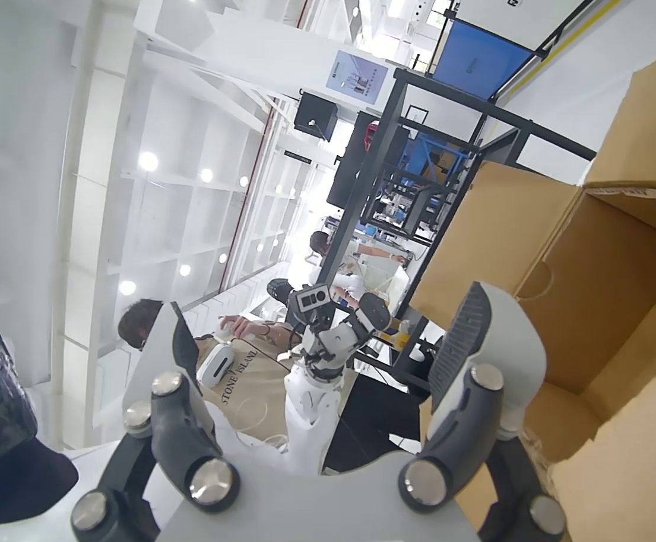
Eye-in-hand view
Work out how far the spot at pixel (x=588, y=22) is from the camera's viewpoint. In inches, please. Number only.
79.8
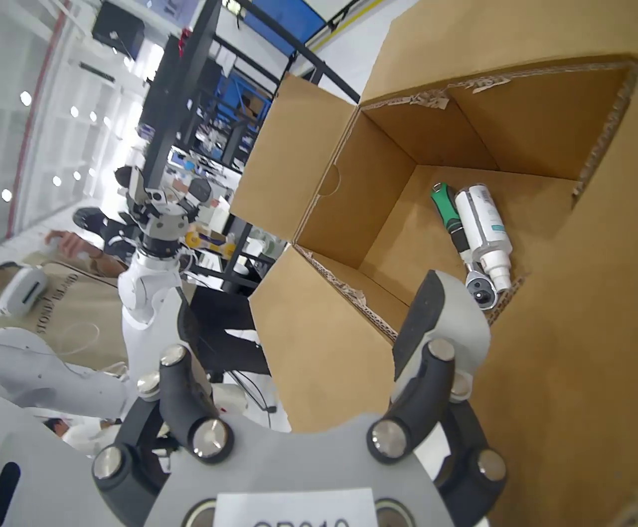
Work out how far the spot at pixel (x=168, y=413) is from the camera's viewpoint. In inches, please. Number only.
2.6
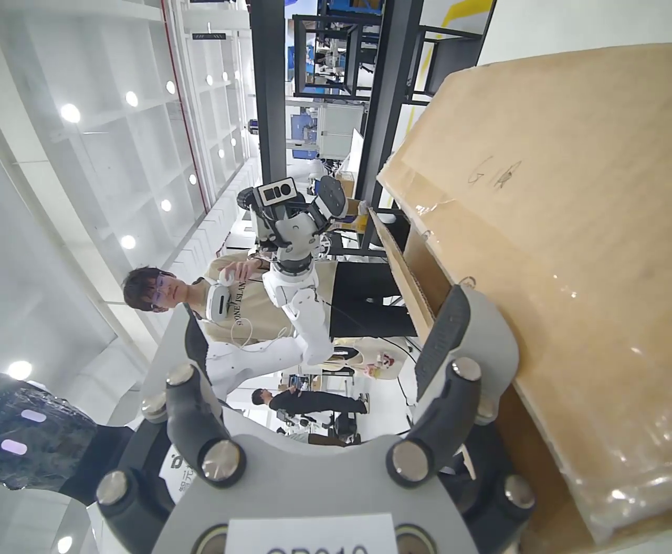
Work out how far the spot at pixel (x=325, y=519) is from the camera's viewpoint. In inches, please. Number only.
1.9
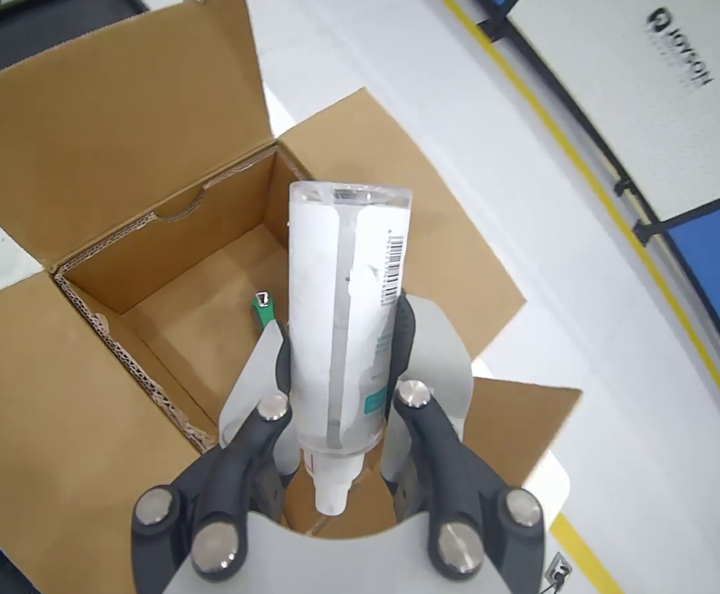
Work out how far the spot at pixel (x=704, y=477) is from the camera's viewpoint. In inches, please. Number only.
68.7
